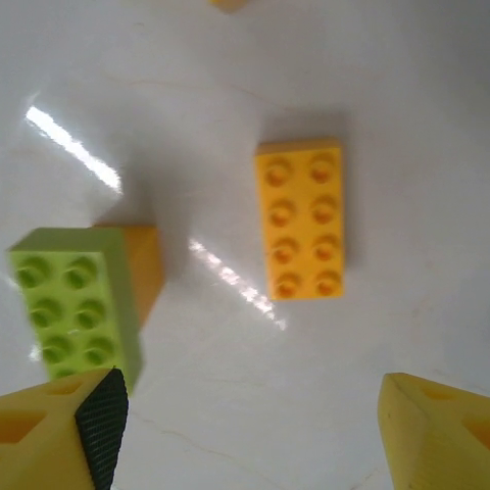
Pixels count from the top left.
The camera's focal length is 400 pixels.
Input: If crop_x is updated from the orange lego brick @ (298, 173)'s center x to the green brick @ (74, 275)'s center x, does the crop move toward the left or right?
Output: left
Input: If the orange lego brick @ (298, 173) drifted to the right in the image and the green brick @ (74, 275) didn't move, would the two get closer horizontally?
Output: no
Input: After applying np.flipud to the image, which would appear higher, the orange lego brick @ (298, 173) or the green brick @ (74, 275)?
Output: the green brick
Input: Treating the picture as a map oriented with south at the top, which is further south: the orange lego brick @ (298, 173) or the green brick @ (74, 275)?
Output: the orange lego brick
